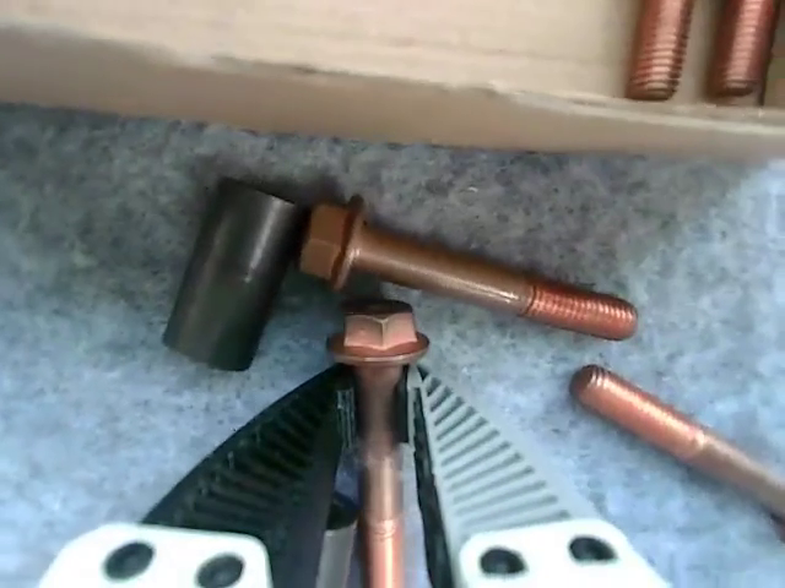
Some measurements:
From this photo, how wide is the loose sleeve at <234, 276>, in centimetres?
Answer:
1.6
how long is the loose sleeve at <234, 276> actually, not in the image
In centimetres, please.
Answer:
3.3
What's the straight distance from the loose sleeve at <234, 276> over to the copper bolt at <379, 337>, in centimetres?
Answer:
2.8
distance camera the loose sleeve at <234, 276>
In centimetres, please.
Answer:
10.0
